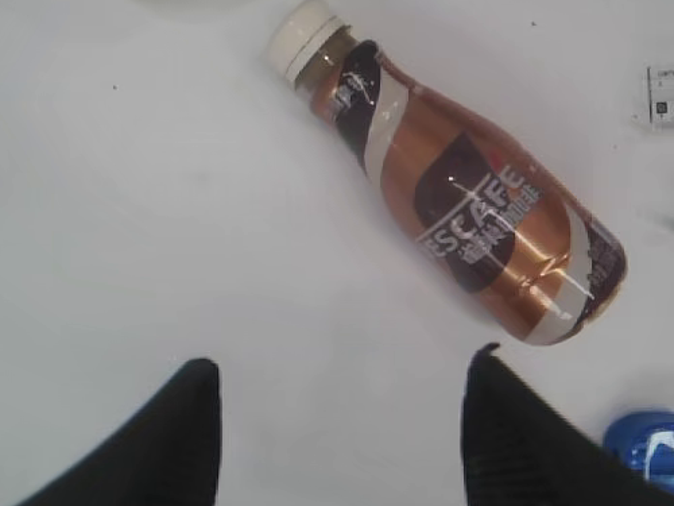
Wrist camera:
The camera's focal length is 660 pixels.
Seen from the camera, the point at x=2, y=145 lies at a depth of 27.8 centimeters.
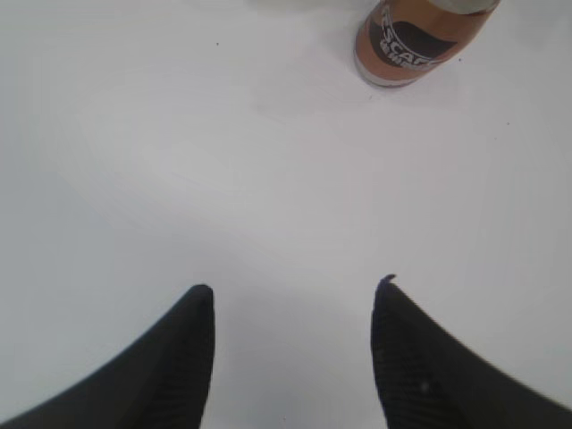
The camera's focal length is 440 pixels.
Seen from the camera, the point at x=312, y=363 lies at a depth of 31.1 centimeters.
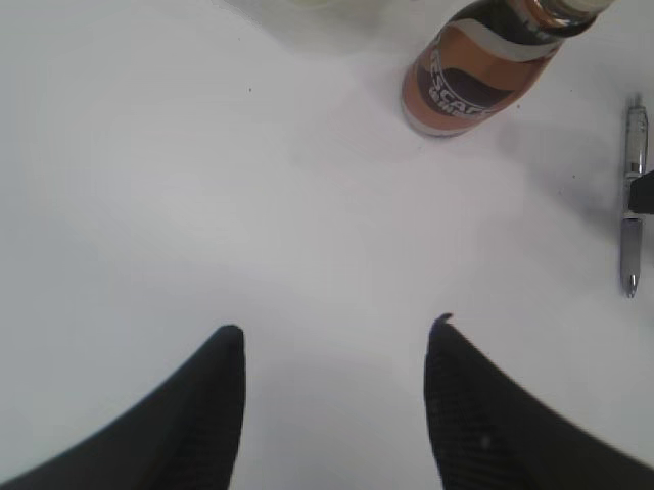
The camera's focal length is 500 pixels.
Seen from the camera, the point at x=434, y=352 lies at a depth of 10.9 centimeters.
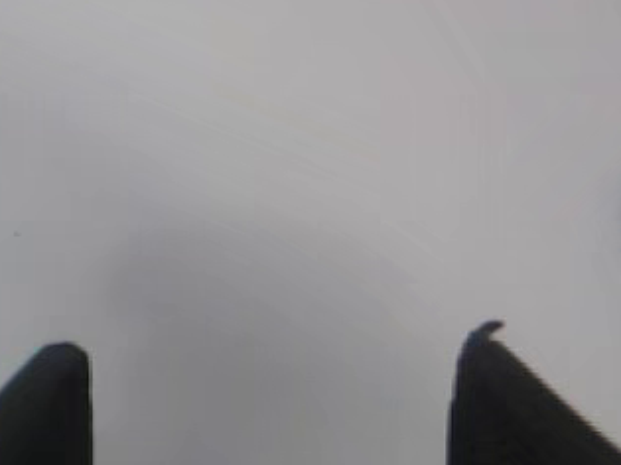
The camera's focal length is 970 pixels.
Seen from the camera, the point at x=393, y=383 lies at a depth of 32.9 centimeters.
